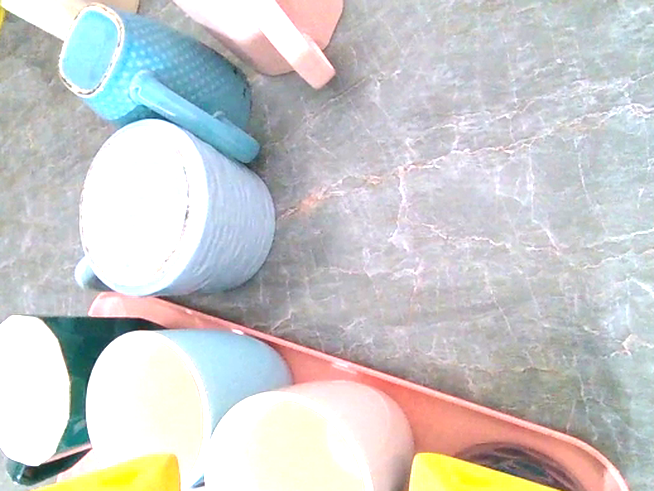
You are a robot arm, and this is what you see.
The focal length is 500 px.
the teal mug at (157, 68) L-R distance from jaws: Left: 7.9 centimeters
